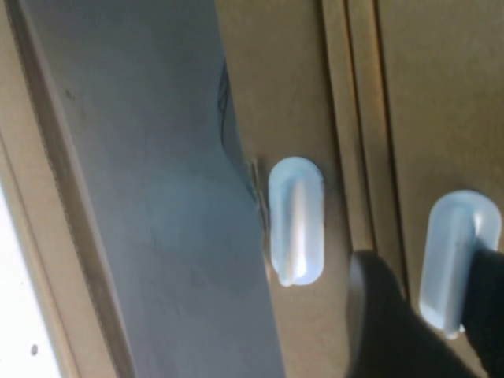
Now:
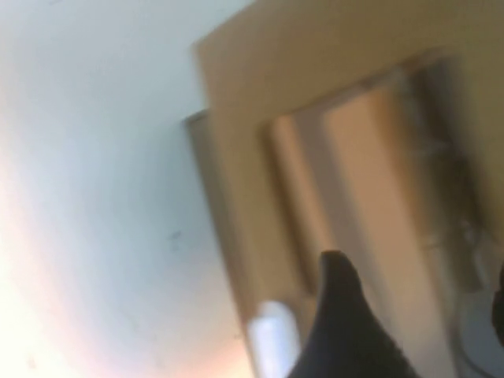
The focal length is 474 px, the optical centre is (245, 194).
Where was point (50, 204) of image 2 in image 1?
out of view
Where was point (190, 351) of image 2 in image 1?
out of view
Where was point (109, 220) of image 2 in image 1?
out of view
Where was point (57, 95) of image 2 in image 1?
out of view
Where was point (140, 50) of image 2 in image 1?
out of view
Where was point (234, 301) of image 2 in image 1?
[31, 281]
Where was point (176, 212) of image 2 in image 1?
out of view
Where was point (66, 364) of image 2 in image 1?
out of view
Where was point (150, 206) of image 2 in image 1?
out of view
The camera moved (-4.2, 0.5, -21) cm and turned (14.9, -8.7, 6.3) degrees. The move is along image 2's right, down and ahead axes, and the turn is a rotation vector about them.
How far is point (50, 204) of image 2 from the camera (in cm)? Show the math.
In image 1: out of view, so can't triangulate
Estimated depth ≈ 28.7 cm
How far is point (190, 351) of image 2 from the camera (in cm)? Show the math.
In image 1: out of view, so can't triangulate
Estimated depth ≈ 34.8 cm
